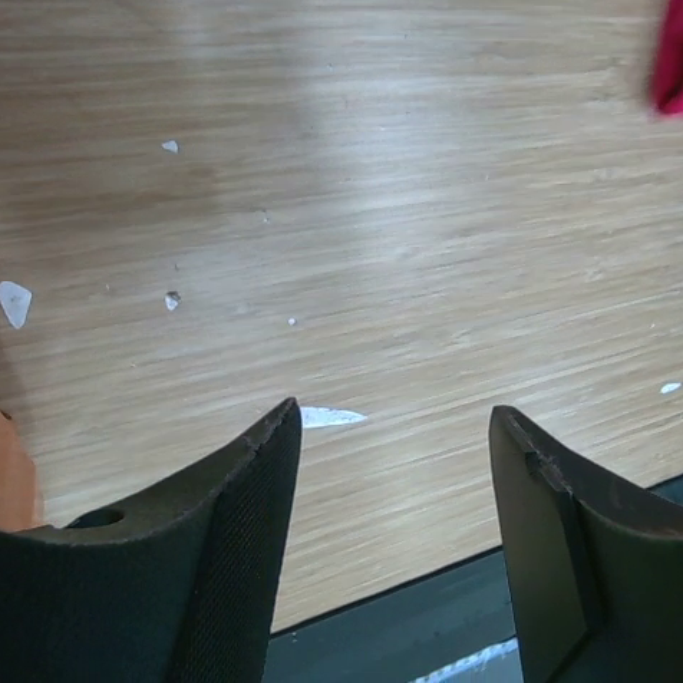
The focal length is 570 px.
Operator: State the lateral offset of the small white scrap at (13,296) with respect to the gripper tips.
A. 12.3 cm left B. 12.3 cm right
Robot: A.
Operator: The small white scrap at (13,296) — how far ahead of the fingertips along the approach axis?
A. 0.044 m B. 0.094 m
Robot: A.
